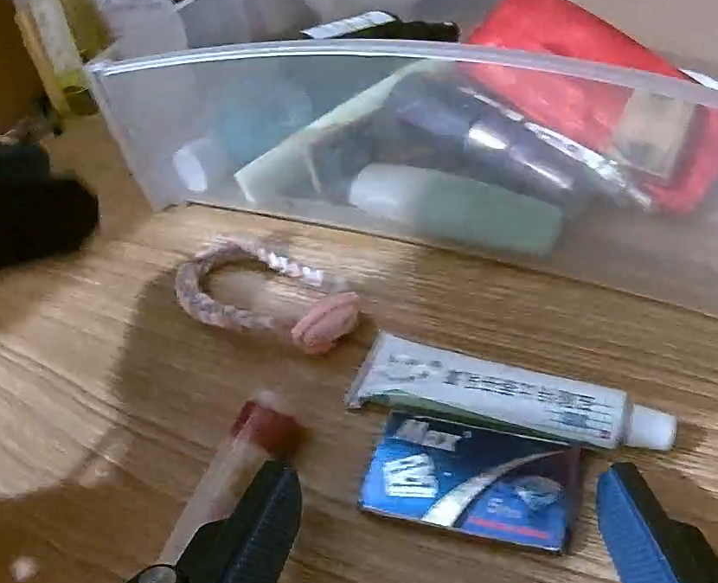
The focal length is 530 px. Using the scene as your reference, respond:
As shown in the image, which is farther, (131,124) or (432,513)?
(131,124)

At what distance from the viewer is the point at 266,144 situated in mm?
174

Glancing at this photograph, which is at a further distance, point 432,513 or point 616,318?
point 616,318

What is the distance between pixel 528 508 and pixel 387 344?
0.192ft

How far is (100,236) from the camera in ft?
0.77

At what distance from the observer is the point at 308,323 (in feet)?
0.49

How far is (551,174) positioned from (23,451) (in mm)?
195

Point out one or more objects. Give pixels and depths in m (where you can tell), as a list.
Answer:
- pink braided bracelet (248, 293)
- blue card pack (473, 488): 0.112 m
- red-capped tube (248, 449): 0.127 m
- red pouch (568, 51)
- white tube (508, 401): 0.120 m

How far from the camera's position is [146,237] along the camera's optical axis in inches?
8.80

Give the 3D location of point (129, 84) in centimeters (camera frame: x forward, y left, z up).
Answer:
(17.6, 8.7, 7.7)

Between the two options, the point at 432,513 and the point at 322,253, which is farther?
the point at 322,253

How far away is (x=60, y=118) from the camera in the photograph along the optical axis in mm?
369

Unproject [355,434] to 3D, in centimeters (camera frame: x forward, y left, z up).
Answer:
(13.8, 0.2, -3.8)

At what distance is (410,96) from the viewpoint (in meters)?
0.13

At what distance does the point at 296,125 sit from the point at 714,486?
0.511 ft

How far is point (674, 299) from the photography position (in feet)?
0.46

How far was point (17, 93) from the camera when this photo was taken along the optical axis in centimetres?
41.1

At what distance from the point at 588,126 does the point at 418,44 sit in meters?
0.04
